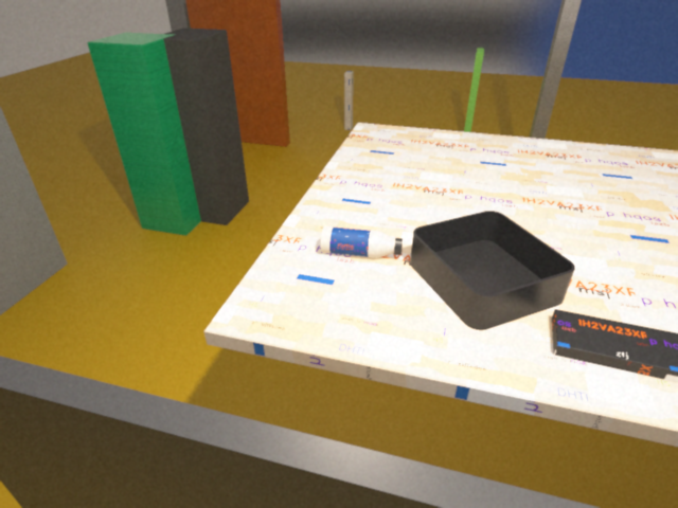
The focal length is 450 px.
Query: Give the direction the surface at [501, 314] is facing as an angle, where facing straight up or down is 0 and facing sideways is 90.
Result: 90 degrees
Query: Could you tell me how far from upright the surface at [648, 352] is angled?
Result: 90 degrees
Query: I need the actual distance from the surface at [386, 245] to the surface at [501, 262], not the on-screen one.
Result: 20 cm
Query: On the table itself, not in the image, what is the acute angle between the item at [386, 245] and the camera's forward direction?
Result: 80 degrees
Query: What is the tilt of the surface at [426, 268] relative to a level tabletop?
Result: 90 degrees
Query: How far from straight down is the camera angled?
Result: 55 degrees
